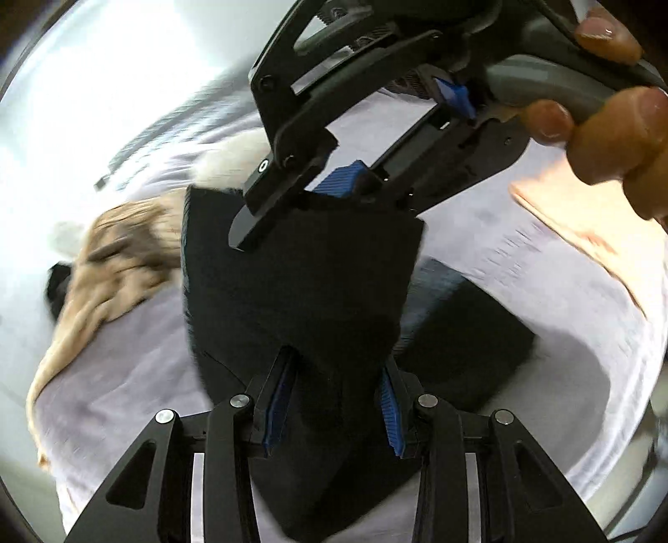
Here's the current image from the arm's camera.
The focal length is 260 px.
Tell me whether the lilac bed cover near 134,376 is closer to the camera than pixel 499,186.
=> Yes
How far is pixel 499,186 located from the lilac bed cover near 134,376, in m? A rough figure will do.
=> About 0.62 meters
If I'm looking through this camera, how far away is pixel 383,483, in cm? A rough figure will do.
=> About 15 centimeters
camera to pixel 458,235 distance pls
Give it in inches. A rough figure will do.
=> About 12 inches
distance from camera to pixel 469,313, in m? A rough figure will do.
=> About 0.23 meters
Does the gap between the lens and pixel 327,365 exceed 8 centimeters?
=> Yes
